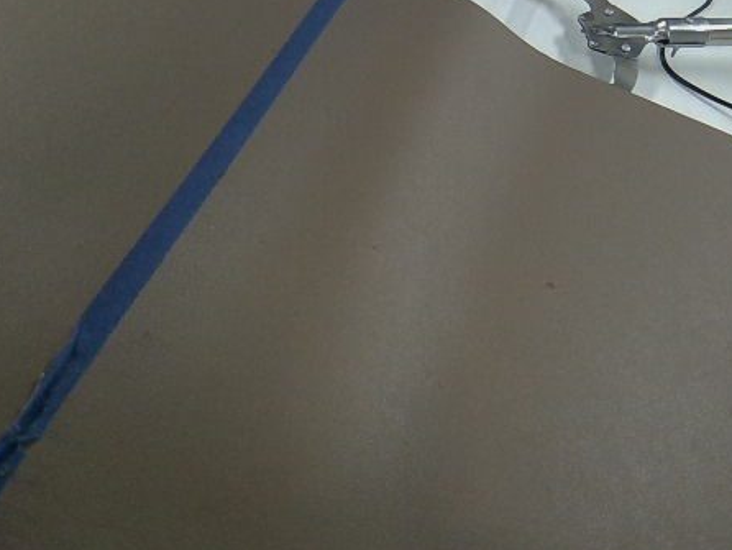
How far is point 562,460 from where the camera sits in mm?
223

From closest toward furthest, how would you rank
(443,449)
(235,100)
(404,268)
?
(443,449), (404,268), (235,100)

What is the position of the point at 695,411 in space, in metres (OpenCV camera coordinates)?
(0.106, 0.044, 0.241)

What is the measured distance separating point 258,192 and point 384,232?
0.04 m

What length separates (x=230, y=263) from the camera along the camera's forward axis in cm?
23.9

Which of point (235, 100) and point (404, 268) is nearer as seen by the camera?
point (404, 268)

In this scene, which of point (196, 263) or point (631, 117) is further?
point (631, 117)

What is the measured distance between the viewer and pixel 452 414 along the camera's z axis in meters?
0.23

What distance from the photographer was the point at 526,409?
9.05 inches

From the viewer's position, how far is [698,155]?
0.31 m

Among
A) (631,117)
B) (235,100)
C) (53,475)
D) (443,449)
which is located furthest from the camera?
(631,117)

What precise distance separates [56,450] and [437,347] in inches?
4.30

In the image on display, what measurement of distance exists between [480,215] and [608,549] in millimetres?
116

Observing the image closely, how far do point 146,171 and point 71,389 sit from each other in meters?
0.08

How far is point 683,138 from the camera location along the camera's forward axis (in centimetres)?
31.3

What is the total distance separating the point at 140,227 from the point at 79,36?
0.289 ft

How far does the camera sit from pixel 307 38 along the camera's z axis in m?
0.30

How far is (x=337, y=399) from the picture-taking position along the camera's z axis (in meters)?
0.22

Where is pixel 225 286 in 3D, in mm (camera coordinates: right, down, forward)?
(-42, 3, 235)

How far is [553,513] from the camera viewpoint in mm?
214

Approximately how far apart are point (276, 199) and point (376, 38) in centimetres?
9.6

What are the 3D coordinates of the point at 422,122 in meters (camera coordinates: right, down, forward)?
(0.022, -0.058, 0.289)

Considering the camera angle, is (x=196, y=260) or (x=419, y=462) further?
(x=196, y=260)
